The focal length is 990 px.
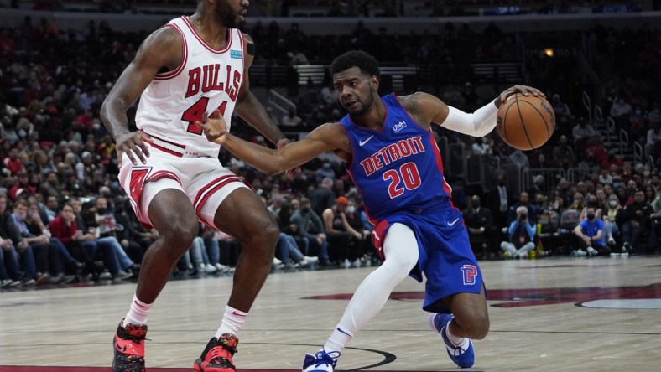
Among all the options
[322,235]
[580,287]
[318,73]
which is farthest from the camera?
[318,73]

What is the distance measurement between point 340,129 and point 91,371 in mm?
1774

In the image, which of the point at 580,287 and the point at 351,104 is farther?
the point at 580,287

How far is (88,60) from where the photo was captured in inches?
930

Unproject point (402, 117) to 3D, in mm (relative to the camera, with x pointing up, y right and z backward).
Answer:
(356, 374, -5160)

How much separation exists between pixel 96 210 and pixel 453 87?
15.0m

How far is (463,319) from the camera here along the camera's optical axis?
15.9 feet

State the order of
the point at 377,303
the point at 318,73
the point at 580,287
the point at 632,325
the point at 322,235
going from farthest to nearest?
the point at 318,73 > the point at 322,235 > the point at 580,287 > the point at 632,325 > the point at 377,303

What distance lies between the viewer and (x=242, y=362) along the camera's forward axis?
17.4 feet

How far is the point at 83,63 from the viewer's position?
75.7ft

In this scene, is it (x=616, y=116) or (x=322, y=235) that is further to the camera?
(x=616, y=116)

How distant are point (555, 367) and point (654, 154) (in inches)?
832

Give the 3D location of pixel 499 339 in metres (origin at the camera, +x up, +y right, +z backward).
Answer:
(-0.92, 1.01, -5.90)

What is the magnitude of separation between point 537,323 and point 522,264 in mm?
9596

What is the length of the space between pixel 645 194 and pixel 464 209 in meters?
3.56

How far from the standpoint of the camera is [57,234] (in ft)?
47.1

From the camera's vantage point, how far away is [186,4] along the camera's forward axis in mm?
29016

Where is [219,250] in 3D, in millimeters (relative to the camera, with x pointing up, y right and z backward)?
(-1080, -1846, -16453)

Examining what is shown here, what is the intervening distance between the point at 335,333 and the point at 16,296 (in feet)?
26.7

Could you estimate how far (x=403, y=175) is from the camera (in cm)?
506

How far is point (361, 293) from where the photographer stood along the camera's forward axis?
4711mm

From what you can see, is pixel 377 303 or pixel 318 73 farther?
pixel 318 73

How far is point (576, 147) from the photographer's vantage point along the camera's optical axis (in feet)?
83.8
